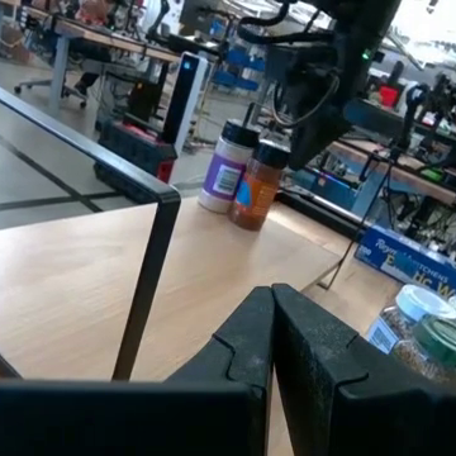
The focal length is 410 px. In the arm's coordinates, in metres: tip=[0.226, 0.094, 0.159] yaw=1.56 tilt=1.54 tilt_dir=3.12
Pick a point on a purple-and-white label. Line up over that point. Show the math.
Purple-and-white label: at (227, 165)
Spot straight below the gripper: below the image
Error right in the image ≈ 0.002 m
Error up in the image ≈ 0.394 m
Image right, in the arm's axes = (cos(yaw), sin(yaw)) = (cos(1.56), sin(1.56)) = (0.011, 1.000)
Image up, in the arm's axes = (-sin(yaw), cos(yaw)) = (-1.000, 0.011)
Move = error right * image right + error up * image up = 0.002 * (0.011, 1.000) + 0.394 * (-1.000, 0.011) = (-0.394, 0.006) m
New position = tip + move = (0.226, 0.094) + (-0.394, 0.006) = (-0.168, 0.100) m
Distance to move = sqrt((-0.394)^2 + 0.006^2) = 0.394 m
Already lined up (within 0.02 m)? 0.394 >= 0.02, so no
